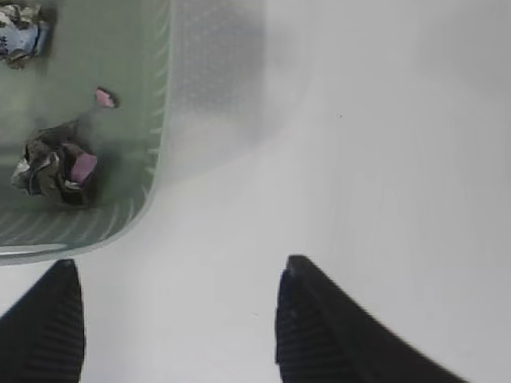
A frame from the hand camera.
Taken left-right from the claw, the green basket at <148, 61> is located 0.012 m left.
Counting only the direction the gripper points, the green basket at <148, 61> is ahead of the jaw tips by 0.198 m.
